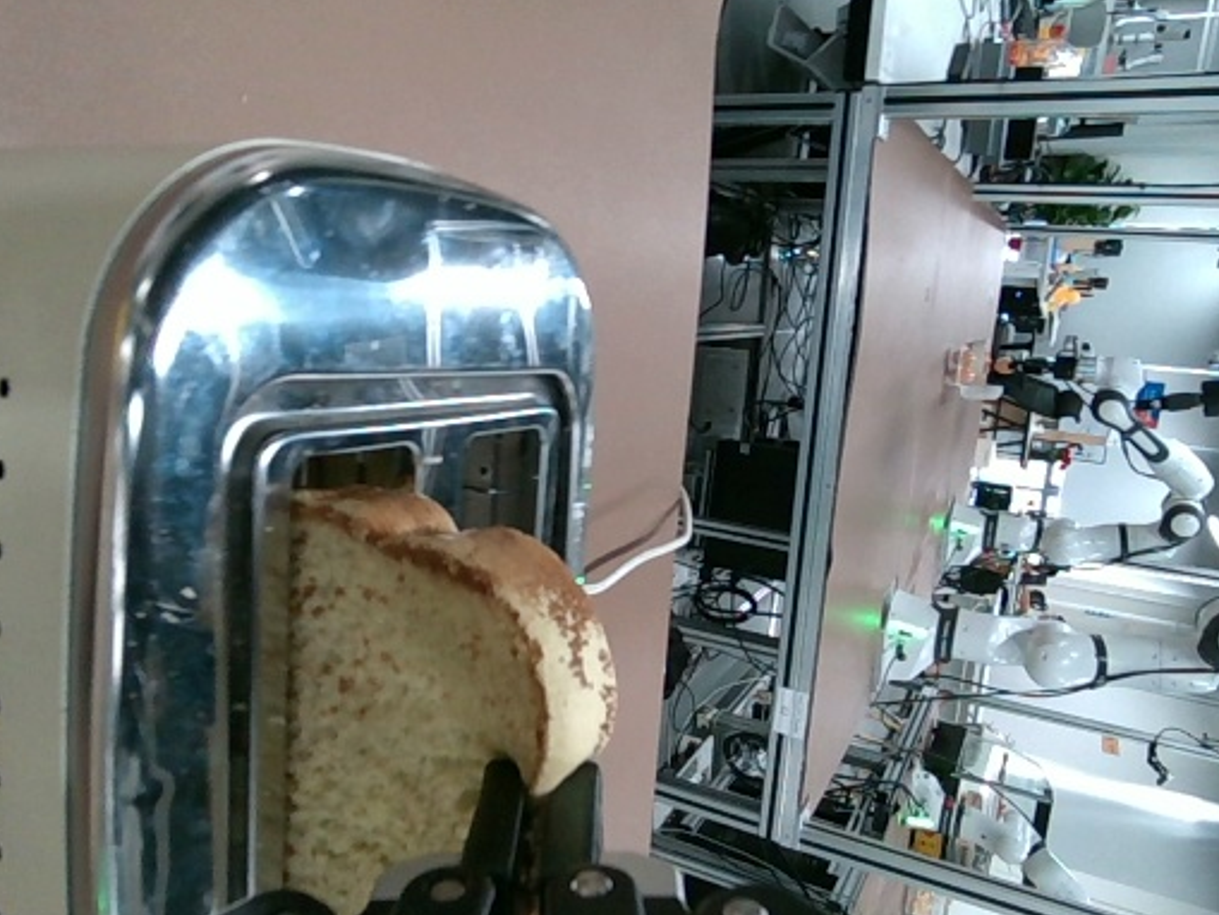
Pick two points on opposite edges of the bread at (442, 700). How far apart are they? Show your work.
Physical size: about 6.4 cm
Opposite edges: (259, 700), (614, 700)
Size in the image = 614 - 259 = 355 px
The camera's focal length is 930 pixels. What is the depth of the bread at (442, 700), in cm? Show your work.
Depth = focal length * physical size / size in the image = 930 * 6.4 / 355 = 16.8 cm
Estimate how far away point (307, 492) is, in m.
0.17
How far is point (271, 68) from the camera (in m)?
0.36
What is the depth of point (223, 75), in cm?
34.6
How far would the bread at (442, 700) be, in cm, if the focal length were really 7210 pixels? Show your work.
Depth = focal length * physical size / size in the image = 7210 * 6.4 / 355 = 130.0 cm
